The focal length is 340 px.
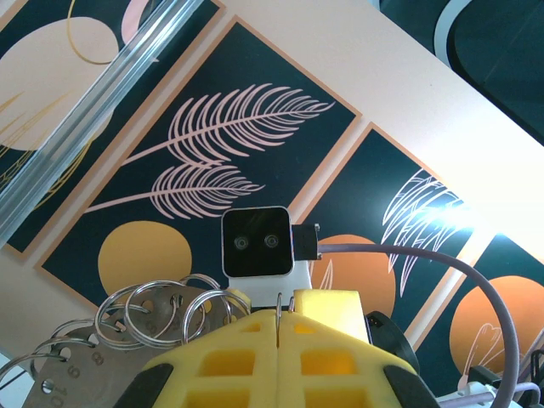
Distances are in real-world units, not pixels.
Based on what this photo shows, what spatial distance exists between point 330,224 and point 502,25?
1.871m

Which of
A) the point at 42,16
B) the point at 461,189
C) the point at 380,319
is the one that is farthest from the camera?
the point at 461,189

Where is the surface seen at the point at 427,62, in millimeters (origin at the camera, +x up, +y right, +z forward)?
(303, 333, 705)

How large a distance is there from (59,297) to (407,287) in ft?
2.251

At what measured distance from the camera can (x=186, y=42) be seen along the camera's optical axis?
66.3 cm

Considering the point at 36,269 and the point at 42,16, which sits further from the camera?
the point at 36,269

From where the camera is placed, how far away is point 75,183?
641 mm

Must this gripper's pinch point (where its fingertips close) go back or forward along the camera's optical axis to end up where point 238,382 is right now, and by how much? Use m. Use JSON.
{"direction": "back", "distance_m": 0.034}

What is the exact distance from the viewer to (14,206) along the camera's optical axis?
0.609 meters

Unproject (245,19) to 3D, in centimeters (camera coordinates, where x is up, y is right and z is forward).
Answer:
(37.6, -5.1, 67.3)

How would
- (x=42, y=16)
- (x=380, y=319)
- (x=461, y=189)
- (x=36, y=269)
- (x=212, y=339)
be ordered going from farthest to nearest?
(x=461, y=189) > (x=36, y=269) > (x=42, y=16) > (x=380, y=319) > (x=212, y=339)

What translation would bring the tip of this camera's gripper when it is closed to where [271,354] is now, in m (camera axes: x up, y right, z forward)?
(0.004, -0.001, -0.026)

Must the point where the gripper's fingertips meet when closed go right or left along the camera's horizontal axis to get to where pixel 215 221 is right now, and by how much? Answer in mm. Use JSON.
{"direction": "left", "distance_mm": 109}

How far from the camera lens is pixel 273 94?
0.675 meters

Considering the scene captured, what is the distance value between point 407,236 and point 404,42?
1.340 feet

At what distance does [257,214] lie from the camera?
208 mm

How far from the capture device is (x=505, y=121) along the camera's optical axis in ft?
2.360

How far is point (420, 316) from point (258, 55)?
0.629 meters

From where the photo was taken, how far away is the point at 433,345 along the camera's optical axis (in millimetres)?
696

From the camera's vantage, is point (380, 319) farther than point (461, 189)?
No

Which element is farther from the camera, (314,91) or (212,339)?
(314,91)

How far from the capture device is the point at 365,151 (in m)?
0.689

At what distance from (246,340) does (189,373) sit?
1.6cm

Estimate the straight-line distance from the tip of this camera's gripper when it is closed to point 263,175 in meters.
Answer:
0.586

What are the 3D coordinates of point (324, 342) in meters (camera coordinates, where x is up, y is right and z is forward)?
(-0.030, 0.012, 0.073)

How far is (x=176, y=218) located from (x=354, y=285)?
38.2 centimetres

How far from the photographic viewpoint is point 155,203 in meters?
0.654
